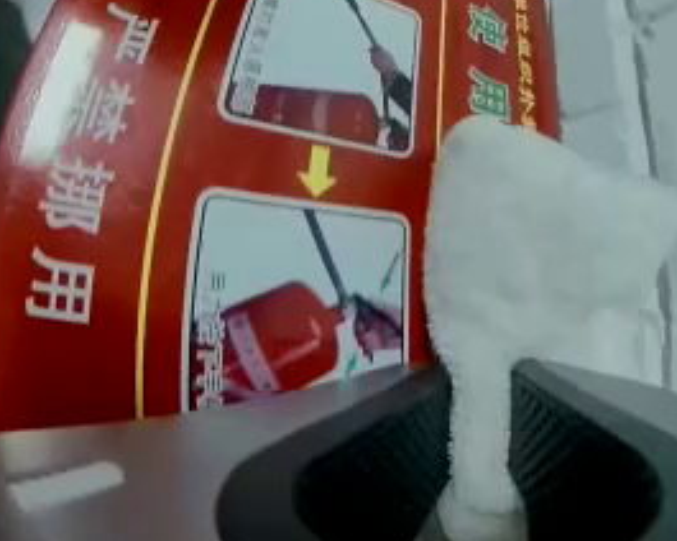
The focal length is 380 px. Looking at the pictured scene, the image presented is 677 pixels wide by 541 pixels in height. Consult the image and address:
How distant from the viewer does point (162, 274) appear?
4.01 inches

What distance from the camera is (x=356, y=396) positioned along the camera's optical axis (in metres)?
0.09

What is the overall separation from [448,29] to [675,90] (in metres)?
0.13

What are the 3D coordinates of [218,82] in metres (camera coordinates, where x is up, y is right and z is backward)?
(0.050, -0.037, -0.105)

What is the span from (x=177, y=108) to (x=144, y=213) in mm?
28

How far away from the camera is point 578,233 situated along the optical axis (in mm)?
96

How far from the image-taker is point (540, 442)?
0.09 meters

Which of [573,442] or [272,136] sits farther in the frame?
[272,136]

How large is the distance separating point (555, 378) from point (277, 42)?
0.13 meters

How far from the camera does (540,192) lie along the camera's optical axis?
96 mm

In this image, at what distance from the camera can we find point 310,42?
11.3 centimetres

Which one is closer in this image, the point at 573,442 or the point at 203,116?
the point at 573,442

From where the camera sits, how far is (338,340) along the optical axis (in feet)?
0.37

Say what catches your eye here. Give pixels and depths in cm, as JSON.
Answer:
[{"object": "cloth", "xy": [535, 246], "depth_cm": 9.9}]

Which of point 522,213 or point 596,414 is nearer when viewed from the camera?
point 596,414

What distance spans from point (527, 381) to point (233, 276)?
3.19 inches

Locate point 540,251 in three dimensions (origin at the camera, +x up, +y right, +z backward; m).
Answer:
(0.004, 0.056, -0.099)

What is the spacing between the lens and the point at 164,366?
0.10m
